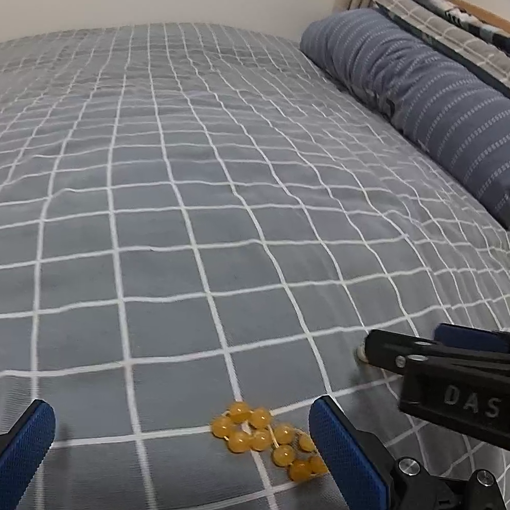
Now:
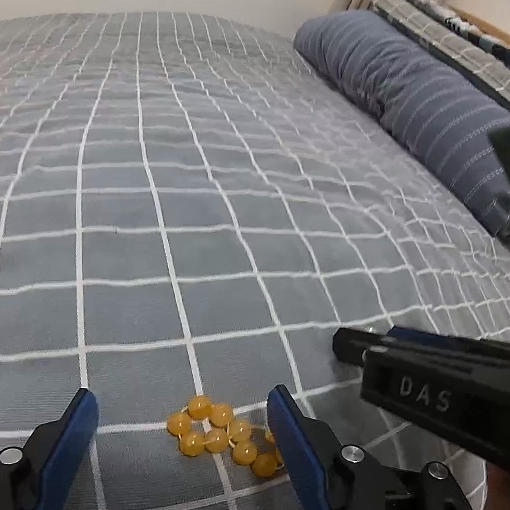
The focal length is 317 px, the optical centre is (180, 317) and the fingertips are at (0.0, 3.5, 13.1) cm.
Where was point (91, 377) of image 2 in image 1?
[137, 388]
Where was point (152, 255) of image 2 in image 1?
[186, 271]
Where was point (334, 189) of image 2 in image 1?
[352, 195]
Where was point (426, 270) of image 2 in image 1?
[444, 270]
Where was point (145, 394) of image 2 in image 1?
[188, 402]
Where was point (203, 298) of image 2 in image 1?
[236, 310]
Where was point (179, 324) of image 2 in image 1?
[216, 336]
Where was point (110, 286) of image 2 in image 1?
[150, 302]
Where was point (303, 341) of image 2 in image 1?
[330, 346]
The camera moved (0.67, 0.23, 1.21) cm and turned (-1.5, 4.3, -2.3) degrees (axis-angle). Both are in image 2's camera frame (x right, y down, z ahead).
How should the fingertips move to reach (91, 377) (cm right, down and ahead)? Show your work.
Match in image 1: (137, 388)
Lens distortion: too large to triangulate
Estimated depth ~ 13.1 cm
Right of the camera ~ -3.8 cm
Down from the camera ~ 2.6 cm
Offset = (right, down, depth) - fingertips = (-3.8, 2.6, 13.1) - (0.0, 3.5, 13.1) = (-3.8, -0.9, 0.0) cm
Is that point where the fingertips would close? maybe
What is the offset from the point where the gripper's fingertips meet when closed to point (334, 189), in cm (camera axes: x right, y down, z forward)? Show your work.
Match in image 1: (352, 195)
Lens distortion: too large to triangulate
Estimated depth ~ 25.4 cm
Right of the camera ~ 14.4 cm
Down from the camera ~ -12.0 cm
Offset = (right, down, depth) - fingertips = (14.4, -12.0, 25.4) - (0.0, 3.5, 13.1) = (14.4, -15.5, 12.3) cm
Is that point where the fingertips would close? no
